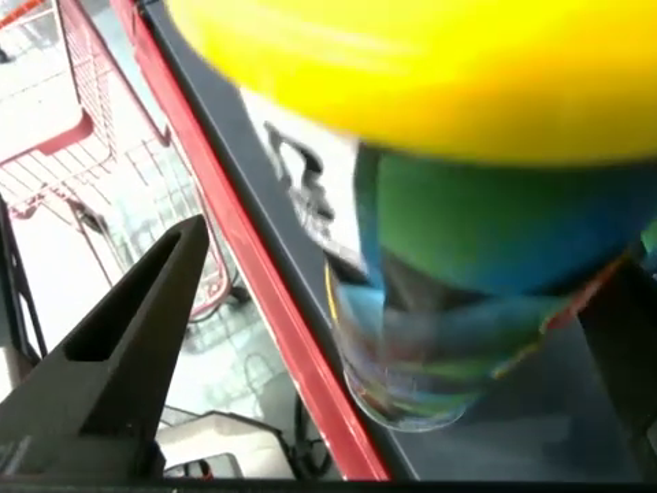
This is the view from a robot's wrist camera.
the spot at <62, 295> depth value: 123.6 cm
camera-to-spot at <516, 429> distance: 20.1 cm
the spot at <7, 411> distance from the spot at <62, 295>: 135.2 cm
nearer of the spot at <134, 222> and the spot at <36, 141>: The spot at <36, 141>
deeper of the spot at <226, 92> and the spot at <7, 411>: The spot at <226, 92>
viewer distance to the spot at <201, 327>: 126.9 cm
